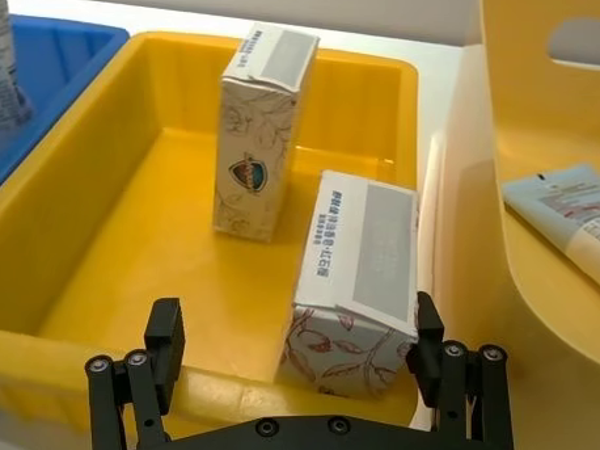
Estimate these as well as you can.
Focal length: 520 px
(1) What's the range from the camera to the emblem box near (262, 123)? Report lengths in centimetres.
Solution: About 23.0 cm from the camera.
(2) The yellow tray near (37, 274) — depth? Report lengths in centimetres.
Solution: It's 23.1 cm away.
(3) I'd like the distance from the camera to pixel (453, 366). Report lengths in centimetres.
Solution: Depth: 14.9 cm.
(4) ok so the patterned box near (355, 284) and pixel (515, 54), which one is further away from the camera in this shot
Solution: I think pixel (515, 54).
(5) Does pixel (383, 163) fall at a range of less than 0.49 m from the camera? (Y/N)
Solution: Y
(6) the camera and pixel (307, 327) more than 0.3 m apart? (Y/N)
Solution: N
